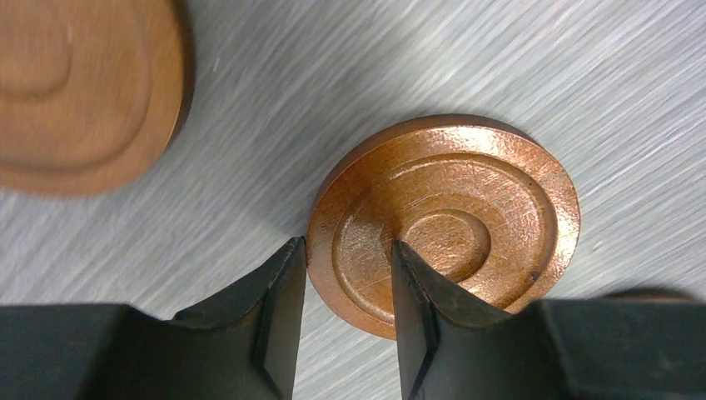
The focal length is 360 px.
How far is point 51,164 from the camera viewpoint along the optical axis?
0.125 metres

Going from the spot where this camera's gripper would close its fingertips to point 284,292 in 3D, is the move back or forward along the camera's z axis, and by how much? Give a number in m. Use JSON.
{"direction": "back", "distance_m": 0.054}

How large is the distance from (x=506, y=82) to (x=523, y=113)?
0.014 metres

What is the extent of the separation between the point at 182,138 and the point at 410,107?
0.082m

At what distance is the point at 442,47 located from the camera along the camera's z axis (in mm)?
116

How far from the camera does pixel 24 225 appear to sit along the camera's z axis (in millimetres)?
148

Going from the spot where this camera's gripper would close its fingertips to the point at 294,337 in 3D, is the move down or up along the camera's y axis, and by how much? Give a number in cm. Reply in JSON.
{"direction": "down", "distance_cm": 2.5}

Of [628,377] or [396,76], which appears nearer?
[628,377]

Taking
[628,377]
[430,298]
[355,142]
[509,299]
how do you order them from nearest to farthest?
[628,377] → [430,298] → [355,142] → [509,299]

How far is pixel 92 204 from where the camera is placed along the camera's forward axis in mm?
144

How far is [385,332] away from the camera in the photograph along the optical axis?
16.8cm

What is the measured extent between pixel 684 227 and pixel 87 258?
10.34 inches

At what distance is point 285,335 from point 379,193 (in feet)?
0.197

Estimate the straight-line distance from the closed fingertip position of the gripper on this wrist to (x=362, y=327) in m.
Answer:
0.044

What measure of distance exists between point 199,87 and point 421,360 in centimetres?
10.8

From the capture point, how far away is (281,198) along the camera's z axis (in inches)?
5.67

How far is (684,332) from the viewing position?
3.2cm

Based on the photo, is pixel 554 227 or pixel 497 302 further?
pixel 497 302

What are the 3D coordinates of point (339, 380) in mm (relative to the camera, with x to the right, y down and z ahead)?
(-8, 103, 208)

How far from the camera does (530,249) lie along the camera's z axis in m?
0.147

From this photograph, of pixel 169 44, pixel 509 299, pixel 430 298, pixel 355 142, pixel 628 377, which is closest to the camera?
pixel 628 377

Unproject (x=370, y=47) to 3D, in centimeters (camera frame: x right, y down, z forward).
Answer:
(0.6, -5.0, 11.5)

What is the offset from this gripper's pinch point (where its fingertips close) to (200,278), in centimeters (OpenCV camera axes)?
(-6.8, 1.7, 1.6)

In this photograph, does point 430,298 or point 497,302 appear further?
point 497,302

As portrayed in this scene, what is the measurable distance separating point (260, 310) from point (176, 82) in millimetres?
77

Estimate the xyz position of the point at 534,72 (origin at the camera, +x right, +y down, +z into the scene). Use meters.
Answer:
(0.061, -0.044, 0.120)

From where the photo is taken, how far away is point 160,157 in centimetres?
13.4
